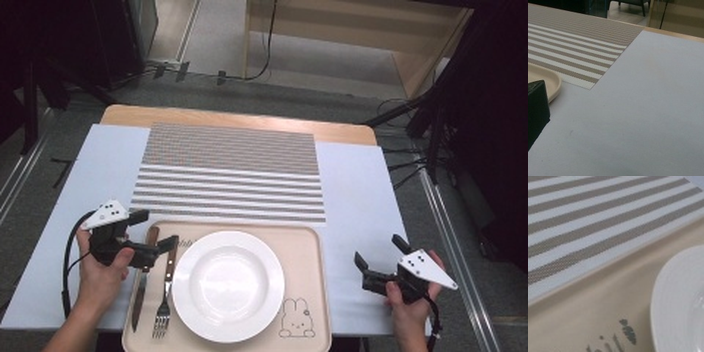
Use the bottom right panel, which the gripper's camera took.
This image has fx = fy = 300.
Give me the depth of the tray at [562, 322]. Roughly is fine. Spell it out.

Nineteen centimetres

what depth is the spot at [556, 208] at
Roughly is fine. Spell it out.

Twenty-eight centimetres

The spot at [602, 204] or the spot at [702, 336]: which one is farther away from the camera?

The spot at [602, 204]

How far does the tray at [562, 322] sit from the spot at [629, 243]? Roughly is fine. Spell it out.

Twelve centimetres

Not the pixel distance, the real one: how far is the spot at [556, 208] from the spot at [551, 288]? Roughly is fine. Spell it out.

Ten centimetres

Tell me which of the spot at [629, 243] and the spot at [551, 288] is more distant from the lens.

The spot at [629, 243]

